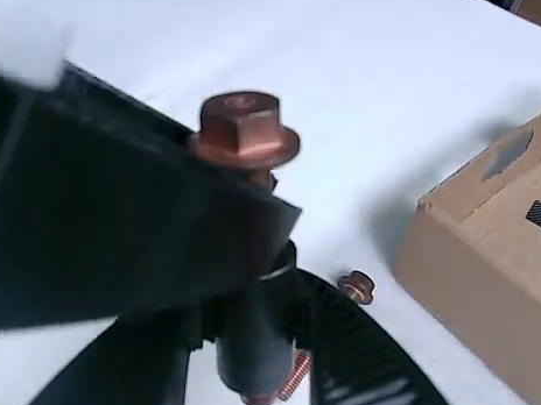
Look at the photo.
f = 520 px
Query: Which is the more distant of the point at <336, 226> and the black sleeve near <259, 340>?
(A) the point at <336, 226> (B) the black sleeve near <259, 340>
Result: (A) the point at <336, 226>
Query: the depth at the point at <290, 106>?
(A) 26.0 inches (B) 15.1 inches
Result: (B) 15.1 inches
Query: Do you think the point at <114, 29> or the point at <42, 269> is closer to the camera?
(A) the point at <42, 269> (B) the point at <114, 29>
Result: (A) the point at <42, 269>
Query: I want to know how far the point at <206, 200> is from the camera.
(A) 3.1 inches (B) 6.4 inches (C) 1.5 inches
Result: (A) 3.1 inches
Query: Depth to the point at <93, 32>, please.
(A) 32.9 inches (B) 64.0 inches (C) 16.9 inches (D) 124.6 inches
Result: (C) 16.9 inches
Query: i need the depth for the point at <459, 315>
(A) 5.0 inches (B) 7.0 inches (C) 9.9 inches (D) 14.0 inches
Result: (C) 9.9 inches
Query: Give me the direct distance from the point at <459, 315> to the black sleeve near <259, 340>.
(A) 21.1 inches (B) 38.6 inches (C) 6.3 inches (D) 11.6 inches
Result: (C) 6.3 inches
